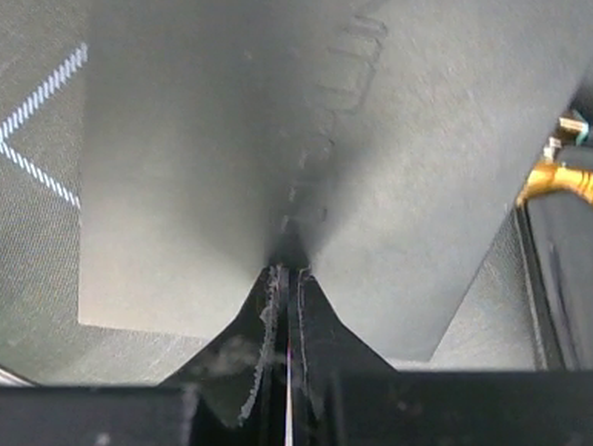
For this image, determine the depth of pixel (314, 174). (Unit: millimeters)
Estimated at 136 millimeters.
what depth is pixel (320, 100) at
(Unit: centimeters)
That's 12.5 centimeters.
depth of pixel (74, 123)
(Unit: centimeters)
Close to 15.0 centimeters.
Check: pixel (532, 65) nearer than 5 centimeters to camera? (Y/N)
N
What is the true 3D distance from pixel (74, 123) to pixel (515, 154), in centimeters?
They're about 10.6 centimeters apart.
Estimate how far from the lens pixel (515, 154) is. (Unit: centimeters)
It's 13.4 centimeters away.
